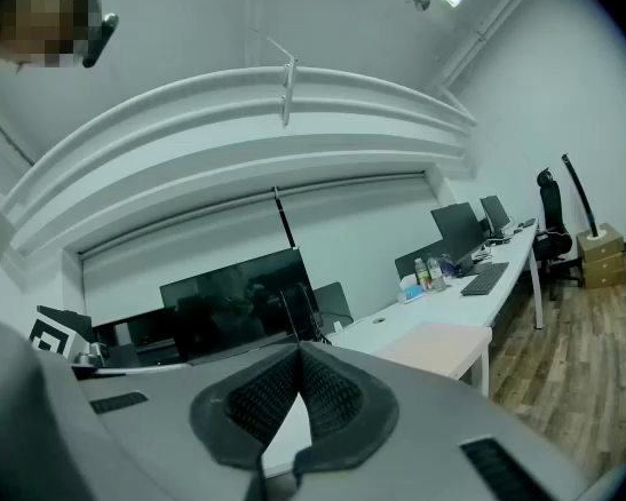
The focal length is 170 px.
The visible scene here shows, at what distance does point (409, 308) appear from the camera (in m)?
0.814

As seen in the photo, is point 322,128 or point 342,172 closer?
point 322,128

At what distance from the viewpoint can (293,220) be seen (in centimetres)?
124.8

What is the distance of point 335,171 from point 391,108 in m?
0.689

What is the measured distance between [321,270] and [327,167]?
2.504 feet

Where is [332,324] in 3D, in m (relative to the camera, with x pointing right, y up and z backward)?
(0.102, -0.375, -0.837)

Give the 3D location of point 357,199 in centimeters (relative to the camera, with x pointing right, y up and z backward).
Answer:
(38.4, 43.7, -144.2)

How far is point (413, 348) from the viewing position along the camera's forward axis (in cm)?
40.0

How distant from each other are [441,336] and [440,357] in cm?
9.6

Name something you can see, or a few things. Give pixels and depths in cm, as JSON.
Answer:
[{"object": "folder", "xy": [446, 339], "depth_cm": 36.5}]

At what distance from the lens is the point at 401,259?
41.37 inches

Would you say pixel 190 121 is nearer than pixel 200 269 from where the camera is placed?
Yes

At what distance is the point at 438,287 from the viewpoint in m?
0.842

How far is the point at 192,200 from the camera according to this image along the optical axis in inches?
38.65

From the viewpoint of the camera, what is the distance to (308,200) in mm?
1321

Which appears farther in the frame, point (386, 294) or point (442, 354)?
point (386, 294)

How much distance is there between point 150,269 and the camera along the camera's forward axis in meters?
0.904

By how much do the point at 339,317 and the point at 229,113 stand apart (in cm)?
125.4
